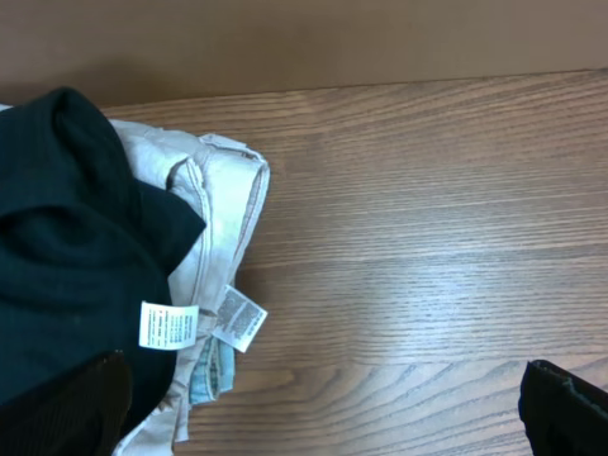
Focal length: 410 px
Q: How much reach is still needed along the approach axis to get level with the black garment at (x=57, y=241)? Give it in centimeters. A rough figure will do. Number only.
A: 13
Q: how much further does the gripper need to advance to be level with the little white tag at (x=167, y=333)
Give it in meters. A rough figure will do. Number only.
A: 0.11
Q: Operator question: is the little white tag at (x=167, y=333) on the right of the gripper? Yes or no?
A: no
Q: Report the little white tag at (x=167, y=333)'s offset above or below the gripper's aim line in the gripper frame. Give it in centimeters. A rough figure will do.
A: 9 down
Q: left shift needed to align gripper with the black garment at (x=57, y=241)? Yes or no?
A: yes
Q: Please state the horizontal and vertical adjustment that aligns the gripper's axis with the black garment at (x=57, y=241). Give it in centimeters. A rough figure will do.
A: 15 left, 3 down
